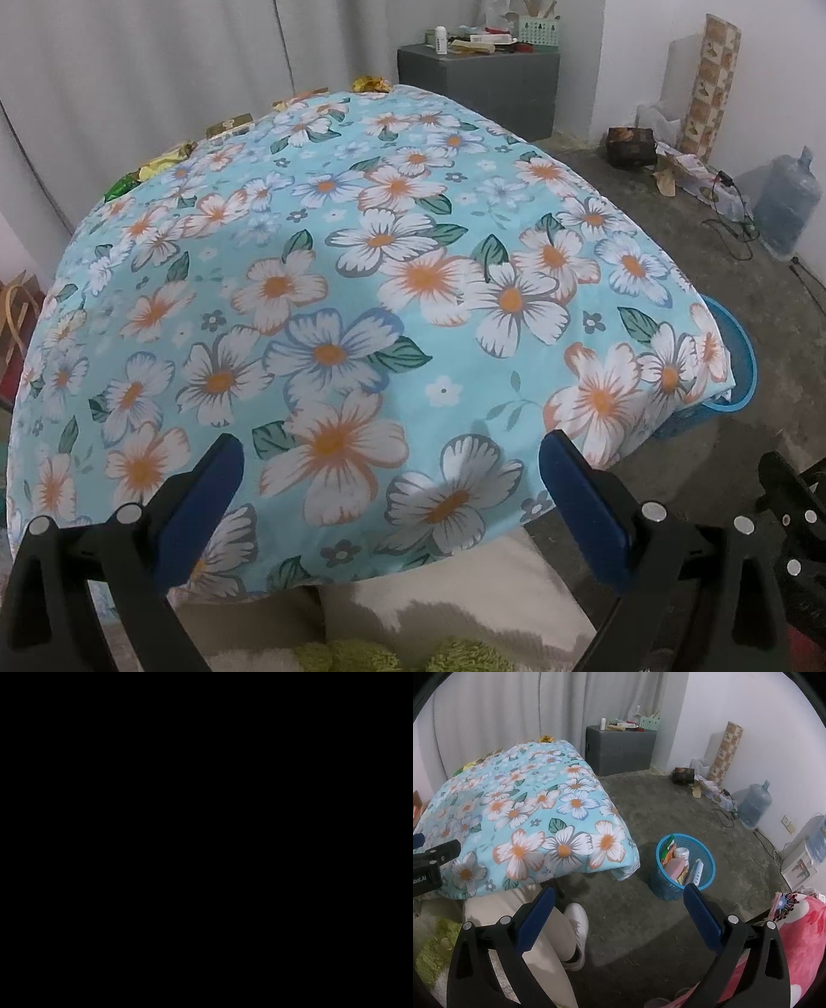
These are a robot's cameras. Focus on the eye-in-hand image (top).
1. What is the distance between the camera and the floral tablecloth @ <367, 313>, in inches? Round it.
Relative to the camera, the floral tablecloth @ <367, 313> sits at a depth of 9 inches.
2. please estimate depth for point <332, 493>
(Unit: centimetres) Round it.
The depth of point <332, 493> is 16 centimetres.
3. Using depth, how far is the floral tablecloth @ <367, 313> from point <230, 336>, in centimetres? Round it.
The 3D distance between the floral tablecloth @ <367, 313> and point <230, 336> comes to 9 centimetres.
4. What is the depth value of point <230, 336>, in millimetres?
From the lens, point <230, 336> is about 222 millimetres away.
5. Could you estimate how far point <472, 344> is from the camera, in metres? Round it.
From the lens, point <472, 344> is about 0.21 metres away.
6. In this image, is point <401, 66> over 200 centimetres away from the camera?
no
